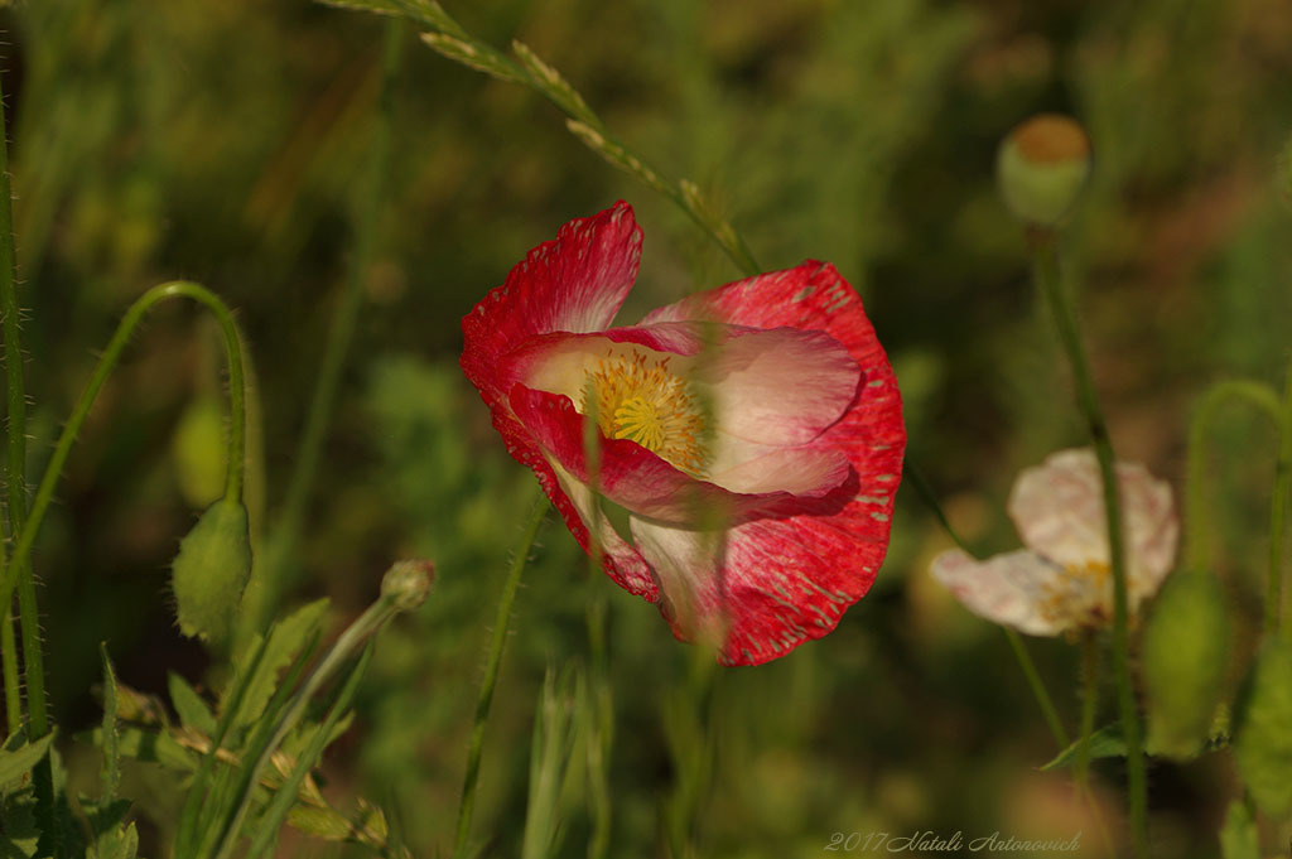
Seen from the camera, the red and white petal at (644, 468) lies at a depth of 25.5 cm.
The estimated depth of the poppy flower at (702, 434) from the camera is 28.5 cm.
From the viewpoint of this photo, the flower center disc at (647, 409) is 28.5 cm away.
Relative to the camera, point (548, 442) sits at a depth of 25.6 cm.
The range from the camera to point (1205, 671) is 25.9 cm.
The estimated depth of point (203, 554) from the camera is 25.8 cm.
